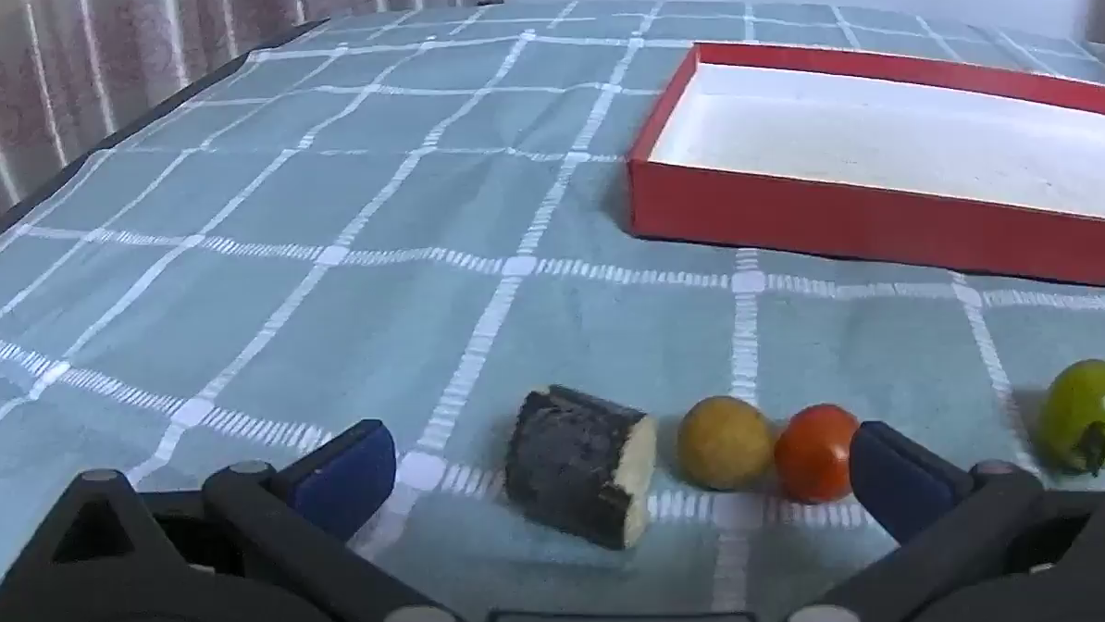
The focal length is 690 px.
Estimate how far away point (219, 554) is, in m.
0.081
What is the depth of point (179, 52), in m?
0.771
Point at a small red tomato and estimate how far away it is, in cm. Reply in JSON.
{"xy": [814, 443], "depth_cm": 16.4}
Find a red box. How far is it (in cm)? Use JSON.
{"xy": [773, 147], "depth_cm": 35.2}
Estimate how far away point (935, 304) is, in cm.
23.9
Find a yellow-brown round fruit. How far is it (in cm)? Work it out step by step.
Location: (722, 435)
Edge pixels: (677, 442), (772, 442)
Size in the image = 772 - 677 = 95 px
Real size: about 2.4 cm
Depth = focal length * real size / size in the image = 690 * 2.4 / 95 = 17.4 cm
